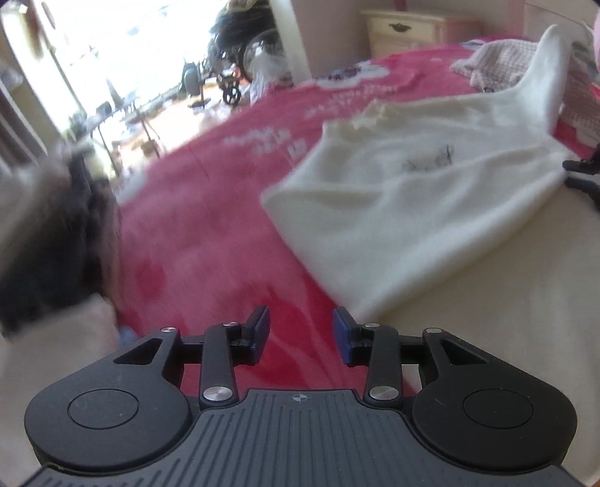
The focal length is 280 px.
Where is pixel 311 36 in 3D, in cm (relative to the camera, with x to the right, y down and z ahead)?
(5.8, -120.3, 128.0)

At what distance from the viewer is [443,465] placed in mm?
38

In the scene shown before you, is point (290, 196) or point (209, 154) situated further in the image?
point (209, 154)

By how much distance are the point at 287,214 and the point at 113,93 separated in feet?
6.09

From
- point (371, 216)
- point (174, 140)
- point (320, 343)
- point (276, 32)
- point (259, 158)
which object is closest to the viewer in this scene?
point (320, 343)

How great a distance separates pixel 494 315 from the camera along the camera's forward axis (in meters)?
0.21

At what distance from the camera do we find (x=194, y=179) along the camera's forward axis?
17.52 inches

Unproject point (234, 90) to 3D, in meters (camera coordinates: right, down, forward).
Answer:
(-0.512, -1.194, 1.869)

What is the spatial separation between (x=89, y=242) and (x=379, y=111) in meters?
0.48

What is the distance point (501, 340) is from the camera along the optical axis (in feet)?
0.62

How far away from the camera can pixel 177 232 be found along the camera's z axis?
379mm

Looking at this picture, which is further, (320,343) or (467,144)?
(467,144)

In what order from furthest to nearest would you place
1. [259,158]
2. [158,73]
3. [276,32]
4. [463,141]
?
[158,73] > [276,32] > [259,158] > [463,141]

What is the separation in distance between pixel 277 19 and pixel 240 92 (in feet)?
2.18

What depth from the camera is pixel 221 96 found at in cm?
189.2

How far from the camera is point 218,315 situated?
28.3 cm

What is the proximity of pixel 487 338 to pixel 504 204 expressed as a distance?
0.544 feet

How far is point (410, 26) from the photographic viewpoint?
987mm

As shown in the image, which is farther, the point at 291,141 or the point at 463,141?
the point at 291,141

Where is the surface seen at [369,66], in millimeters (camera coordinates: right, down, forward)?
(176, -469, 608)

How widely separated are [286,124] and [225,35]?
63.73 inches

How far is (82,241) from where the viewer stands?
26.3 cm

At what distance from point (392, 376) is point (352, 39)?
1802mm
